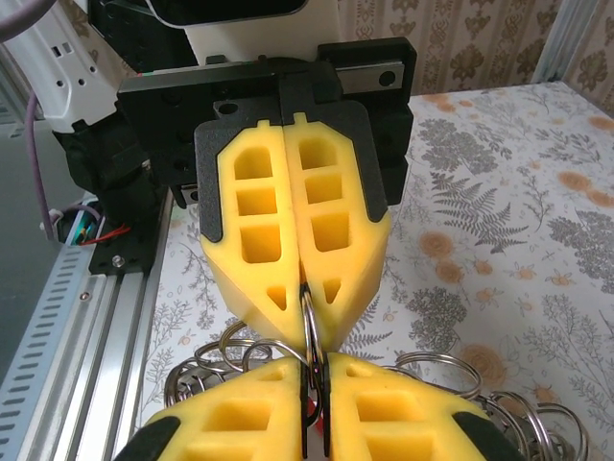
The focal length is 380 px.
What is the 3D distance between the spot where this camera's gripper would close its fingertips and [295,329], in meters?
0.01

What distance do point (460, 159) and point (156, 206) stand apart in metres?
0.43

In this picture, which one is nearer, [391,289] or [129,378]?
[129,378]

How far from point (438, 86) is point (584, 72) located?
10.43 inches

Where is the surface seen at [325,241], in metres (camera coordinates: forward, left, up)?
(0.106, -0.004, -0.003)

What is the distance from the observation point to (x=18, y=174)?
1.876ft

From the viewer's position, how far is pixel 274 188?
10.3 cm

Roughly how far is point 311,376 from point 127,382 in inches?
12.74

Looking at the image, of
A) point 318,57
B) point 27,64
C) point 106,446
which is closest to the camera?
point 318,57

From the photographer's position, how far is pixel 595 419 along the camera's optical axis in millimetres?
303

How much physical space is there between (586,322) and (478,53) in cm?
58.0

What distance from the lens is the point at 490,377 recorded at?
0.33 meters

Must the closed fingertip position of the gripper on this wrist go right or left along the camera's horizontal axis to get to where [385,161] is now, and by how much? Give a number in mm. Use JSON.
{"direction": "right", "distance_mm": 30}

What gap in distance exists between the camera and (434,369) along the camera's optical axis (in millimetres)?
338

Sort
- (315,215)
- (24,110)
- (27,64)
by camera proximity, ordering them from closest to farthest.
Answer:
(315,215)
(27,64)
(24,110)

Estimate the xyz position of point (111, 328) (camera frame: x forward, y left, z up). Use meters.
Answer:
(0.382, 0.204, -0.101)

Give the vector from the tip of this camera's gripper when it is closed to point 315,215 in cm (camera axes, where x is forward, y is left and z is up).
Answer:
(0.7, 0.0, 3.9)

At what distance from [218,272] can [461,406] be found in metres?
0.06

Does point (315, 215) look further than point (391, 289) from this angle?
No

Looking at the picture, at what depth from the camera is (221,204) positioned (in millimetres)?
102

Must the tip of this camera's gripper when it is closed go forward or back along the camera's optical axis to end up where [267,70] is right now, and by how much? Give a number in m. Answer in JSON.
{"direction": "forward", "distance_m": 0.029}

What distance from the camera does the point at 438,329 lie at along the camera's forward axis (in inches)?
14.35

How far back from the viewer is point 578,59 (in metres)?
0.72

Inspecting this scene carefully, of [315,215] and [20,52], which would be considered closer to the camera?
[315,215]

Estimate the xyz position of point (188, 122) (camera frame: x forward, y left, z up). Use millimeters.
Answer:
(128, 42, 37)

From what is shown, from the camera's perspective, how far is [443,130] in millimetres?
608
